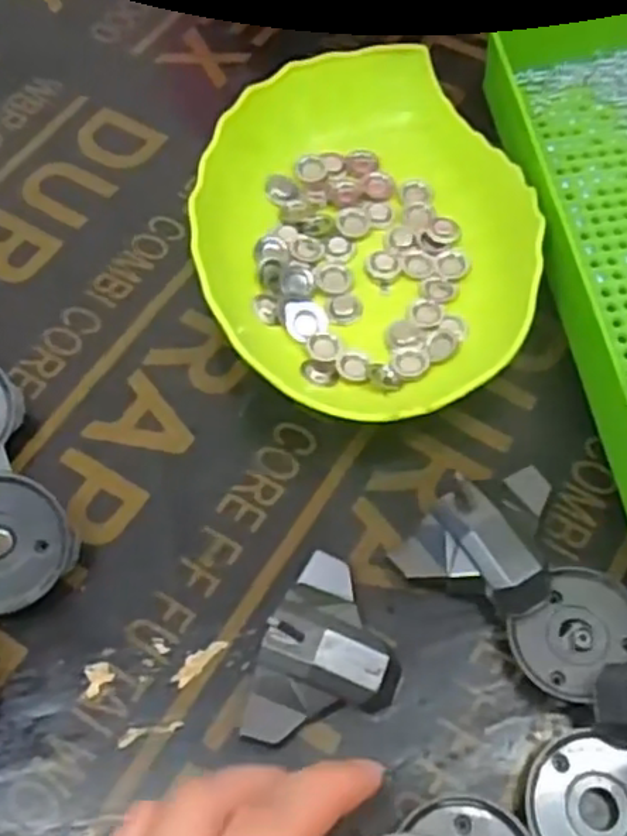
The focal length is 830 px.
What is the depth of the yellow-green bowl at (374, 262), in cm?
32.0
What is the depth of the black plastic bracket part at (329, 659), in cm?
25.2
